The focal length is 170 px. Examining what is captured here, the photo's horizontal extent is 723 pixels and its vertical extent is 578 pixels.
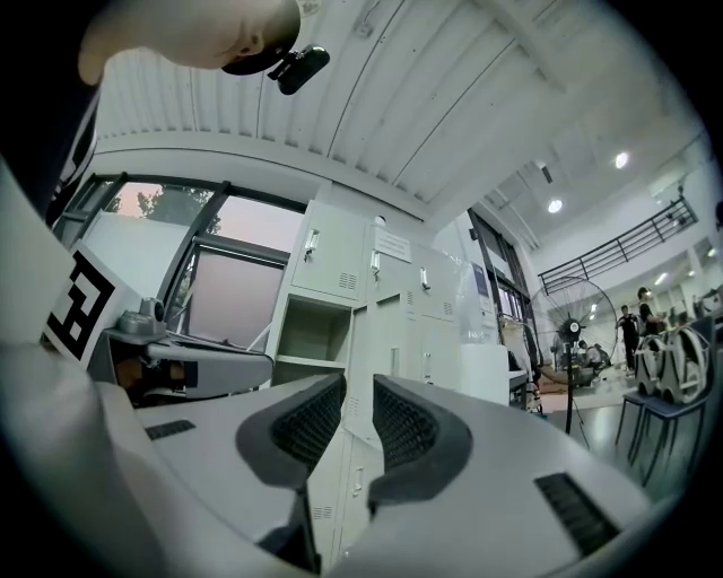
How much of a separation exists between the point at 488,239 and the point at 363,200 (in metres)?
3.541

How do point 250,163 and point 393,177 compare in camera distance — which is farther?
point 393,177

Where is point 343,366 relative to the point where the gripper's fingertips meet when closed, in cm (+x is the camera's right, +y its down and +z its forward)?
(-4.7, 21.5, 47.5)

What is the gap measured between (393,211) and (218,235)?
5.292 feet

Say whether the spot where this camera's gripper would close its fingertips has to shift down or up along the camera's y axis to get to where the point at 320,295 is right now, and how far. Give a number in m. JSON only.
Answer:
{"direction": "up", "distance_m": 0.039}

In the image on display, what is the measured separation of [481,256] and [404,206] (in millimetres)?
1485

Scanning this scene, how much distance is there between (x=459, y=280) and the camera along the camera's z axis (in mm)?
1012

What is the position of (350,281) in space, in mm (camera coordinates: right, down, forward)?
(-33, -37, 671)

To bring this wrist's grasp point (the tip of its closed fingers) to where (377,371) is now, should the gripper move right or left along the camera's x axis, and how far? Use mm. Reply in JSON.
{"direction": "right", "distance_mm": 58}

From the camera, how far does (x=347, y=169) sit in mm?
1438

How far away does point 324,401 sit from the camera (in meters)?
0.084

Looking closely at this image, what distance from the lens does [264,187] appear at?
1373 mm

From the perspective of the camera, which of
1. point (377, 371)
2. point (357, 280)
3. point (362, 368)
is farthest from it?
point (357, 280)

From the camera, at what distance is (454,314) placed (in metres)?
0.864

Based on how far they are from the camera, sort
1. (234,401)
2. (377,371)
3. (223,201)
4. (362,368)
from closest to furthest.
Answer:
1. (234,401)
2. (377,371)
3. (362,368)
4. (223,201)

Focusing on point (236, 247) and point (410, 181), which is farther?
point (410, 181)

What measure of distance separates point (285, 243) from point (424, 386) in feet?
5.157

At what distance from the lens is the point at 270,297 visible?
1.221 m

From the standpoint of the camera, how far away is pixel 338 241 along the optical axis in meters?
0.710

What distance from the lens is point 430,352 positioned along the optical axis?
71.5cm

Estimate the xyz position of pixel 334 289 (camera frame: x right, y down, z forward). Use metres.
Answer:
(-0.090, -0.006, 0.633)

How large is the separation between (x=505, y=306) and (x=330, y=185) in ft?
11.364

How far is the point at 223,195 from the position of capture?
1.250m

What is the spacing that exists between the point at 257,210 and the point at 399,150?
1.425 metres

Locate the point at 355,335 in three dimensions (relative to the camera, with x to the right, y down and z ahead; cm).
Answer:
(-1.4, 15.9, 59.9)

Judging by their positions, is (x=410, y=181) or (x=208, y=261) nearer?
(x=208, y=261)

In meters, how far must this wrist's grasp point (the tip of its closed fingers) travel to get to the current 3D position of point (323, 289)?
0.526
